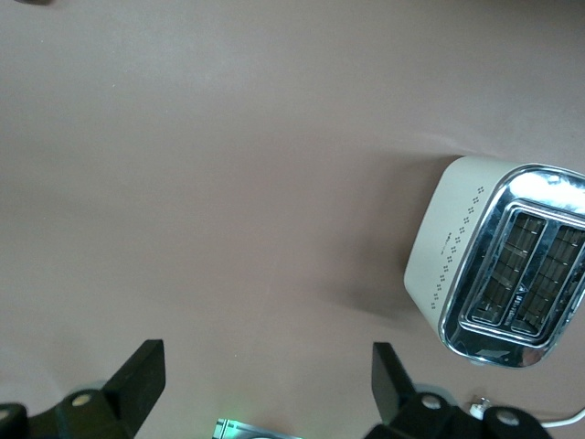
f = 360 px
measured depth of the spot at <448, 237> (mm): 459
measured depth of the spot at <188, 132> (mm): 548
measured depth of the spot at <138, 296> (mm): 617
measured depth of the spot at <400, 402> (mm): 113
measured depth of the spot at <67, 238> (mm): 592
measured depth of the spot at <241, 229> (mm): 585
